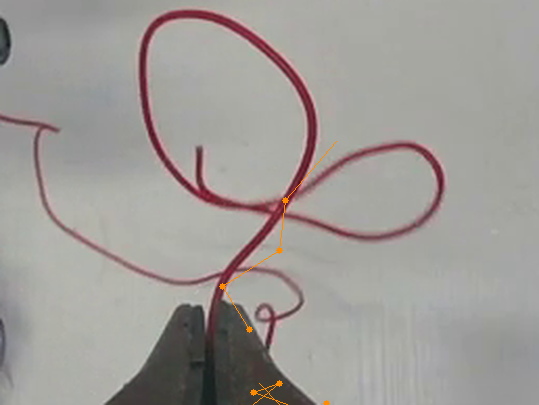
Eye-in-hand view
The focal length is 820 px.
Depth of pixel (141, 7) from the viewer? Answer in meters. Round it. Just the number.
0.43
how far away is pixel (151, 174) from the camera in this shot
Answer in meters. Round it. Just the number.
0.41
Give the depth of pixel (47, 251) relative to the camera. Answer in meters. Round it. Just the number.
0.42
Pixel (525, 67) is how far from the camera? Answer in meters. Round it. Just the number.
0.37
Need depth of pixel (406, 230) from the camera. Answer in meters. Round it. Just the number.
0.37
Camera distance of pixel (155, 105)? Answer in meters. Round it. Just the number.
0.42
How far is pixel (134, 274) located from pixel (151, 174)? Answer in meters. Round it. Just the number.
0.05
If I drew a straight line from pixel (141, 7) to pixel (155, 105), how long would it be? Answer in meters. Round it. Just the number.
0.06
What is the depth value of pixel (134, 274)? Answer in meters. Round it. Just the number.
0.41
